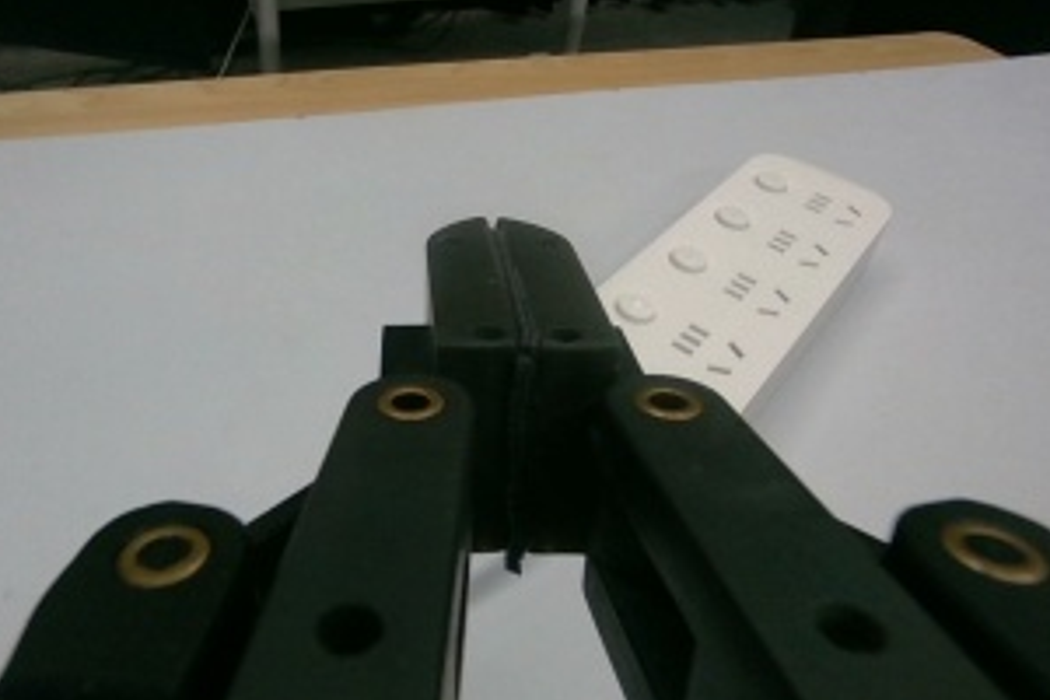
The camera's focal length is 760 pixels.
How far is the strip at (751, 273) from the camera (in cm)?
32.6
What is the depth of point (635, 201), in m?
0.40
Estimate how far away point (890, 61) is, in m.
0.61
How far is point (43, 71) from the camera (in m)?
1.89
